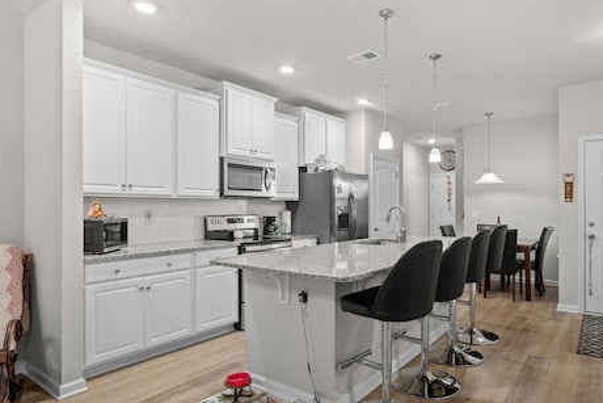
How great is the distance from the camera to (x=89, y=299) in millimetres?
3028

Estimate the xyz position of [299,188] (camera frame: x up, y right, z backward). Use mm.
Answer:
(166, -10, -5411)

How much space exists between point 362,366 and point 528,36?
3003 mm

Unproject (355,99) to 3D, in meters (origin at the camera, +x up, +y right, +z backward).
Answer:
(1.34, 0.73, -5.44)

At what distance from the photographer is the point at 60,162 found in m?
2.88

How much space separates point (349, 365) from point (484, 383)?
1.05 metres

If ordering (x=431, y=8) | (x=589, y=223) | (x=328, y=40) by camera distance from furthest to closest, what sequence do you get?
(x=589, y=223) → (x=328, y=40) → (x=431, y=8)

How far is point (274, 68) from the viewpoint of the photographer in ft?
14.3

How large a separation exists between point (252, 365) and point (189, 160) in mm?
2088

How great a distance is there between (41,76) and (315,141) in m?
3.11

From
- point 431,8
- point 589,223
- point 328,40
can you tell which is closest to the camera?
point 431,8

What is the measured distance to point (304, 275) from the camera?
6.82 feet

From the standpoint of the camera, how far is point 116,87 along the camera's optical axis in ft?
11.7

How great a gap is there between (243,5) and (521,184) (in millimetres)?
5446

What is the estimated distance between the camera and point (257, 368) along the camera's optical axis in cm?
283

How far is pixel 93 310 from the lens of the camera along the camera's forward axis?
3.05 meters

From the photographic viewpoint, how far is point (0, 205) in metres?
3.23

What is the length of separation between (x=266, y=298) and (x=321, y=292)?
45cm

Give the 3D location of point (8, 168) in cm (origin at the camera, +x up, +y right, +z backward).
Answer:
(24, -214, -327)

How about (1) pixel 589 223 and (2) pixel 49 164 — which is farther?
(1) pixel 589 223

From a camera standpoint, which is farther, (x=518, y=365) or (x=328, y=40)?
(x=328, y=40)

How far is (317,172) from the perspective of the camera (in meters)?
5.24

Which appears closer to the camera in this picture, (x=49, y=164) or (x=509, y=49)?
(x=49, y=164)
